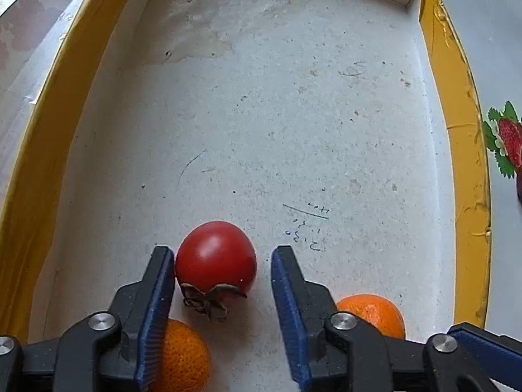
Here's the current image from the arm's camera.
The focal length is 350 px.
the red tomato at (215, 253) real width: 27 millimeters
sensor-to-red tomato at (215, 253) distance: 107 millimeters
